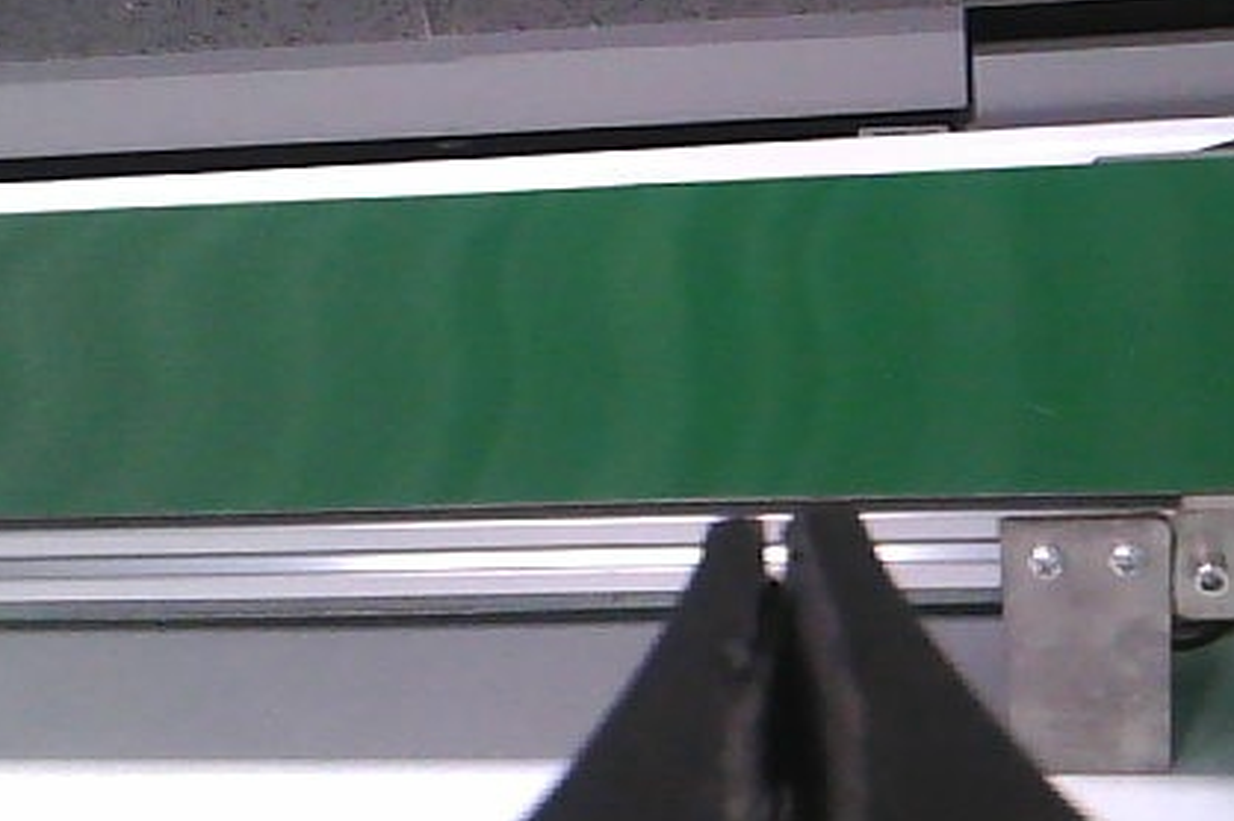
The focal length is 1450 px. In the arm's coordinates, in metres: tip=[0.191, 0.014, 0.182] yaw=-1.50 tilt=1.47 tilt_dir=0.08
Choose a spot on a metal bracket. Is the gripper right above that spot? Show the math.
Metal bracket: pixel (1084, 577)
Where the gripper would land: below the image
Gap right in the image ~ 0.050 m
Gap up in the image ~ 0.142 m
Image right, in the arm's axes = (cos(yaw), sin(yaw)) = (cos(-1.50), sin(-1.50)) = (0.071, -0.997)
Image up, in the arm's axes = (-sin(yaw), cos(yaw)) = (0.997, 0.071)
Move = gap right * image right + gap up * image up = 0.050 * (0.071, -0.997) + 0.142 * (0.997, 0.071) = (0.145, -0.040) m
Target = tip + move = (0.191, 0.014) + (0.145, -0.040) = (0.336, -0.026) m
Length of the move = sqrt(0.145**2 + (-0.040)**2) = 0.150 m
Lined up (within 0.02 m)? 0.150 >= 0.02, so no
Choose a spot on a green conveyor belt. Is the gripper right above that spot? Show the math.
Green conveyor belt: pixel (1223, 320)
Where the gripper would land: below the image
Gap right in the image ~ 0.095 m
Gap up in the image ~ 0.207 m
Image right, in the arm's axes = (cos(yaw), sin(yaw)) = (cos(-1.50), sin(-1.50)) = (0.071, -0.997)
Image up, in the arm's axes = (-sin(yaw), cos(yaw)) = (0.997, 0.071)
Move = gap right * image right + gap up * image up = 0.095 * (0.071, -0.997) + 0.207 * (0.997, 0.071) = (0.213, -0.080) m
Target = tip + move = (0.191, 0.014) + (0.213, -0.080) = (0.404, -0.066) m
Length of the move = sqrt(0.213**2 + (-0.080)**2) = 0.228 m
Lined up (within 0.02 m)? 0.228 >= 0.02, so no
